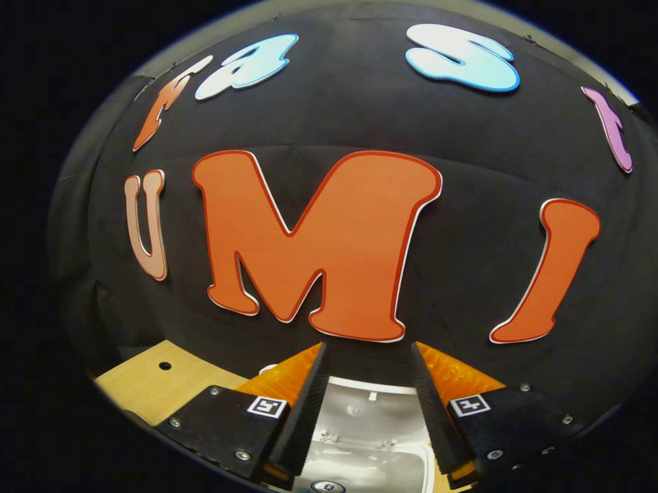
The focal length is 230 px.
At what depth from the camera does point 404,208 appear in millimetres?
233

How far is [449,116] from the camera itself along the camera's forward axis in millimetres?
188

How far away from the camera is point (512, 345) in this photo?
25.1 cm

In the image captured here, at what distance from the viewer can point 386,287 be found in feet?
0.881

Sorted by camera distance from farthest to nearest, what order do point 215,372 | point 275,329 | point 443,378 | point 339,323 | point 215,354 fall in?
point 215,372, point 215,354, point 275,329, point 339,323, point 443,378

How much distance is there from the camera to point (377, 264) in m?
0.261

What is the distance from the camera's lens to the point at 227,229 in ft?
0.988

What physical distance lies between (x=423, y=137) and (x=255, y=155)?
21.5 cm

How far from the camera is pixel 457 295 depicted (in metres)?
0.252

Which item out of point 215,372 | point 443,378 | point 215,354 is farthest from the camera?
point 215,372

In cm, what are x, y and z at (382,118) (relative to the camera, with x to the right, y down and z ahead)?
(5.6, -17.3, 21.2)

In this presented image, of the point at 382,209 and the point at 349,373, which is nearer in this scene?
the point at 382,209

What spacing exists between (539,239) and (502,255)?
2.72 inches

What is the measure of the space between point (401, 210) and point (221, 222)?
256 millimetres

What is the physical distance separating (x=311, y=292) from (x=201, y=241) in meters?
0.216

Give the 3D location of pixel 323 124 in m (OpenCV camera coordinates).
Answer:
(-0.013, -0.169, 0.231)

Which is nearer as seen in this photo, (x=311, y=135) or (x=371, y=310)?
(x=311, y=135)

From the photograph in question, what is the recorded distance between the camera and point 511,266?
21.7 cm

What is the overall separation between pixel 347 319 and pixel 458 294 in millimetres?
164

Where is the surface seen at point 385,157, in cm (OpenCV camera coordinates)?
(6.0, -11.6, 22.4)

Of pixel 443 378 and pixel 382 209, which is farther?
pixel 382 209

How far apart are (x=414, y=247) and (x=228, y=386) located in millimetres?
741

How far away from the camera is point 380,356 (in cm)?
32.2
